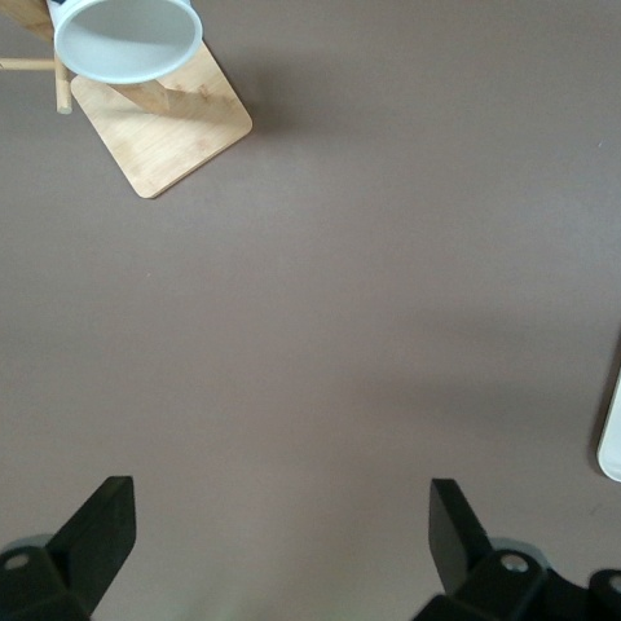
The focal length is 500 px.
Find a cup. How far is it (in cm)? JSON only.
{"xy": [124, 38], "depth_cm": 32.8}
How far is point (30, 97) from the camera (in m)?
0.590
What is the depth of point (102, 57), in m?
0.333
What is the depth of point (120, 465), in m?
0.649
